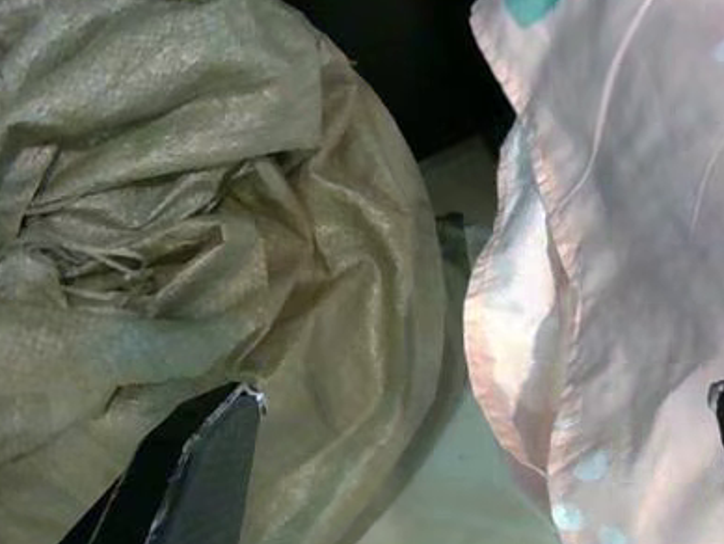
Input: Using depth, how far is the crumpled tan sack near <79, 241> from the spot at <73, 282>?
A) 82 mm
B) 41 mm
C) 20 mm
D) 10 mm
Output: C)
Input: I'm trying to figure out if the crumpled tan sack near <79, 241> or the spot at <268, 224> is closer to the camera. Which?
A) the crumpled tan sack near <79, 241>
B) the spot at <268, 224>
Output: A)
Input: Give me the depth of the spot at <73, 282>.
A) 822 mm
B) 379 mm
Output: B)
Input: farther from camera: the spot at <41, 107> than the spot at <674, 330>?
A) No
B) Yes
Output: B)
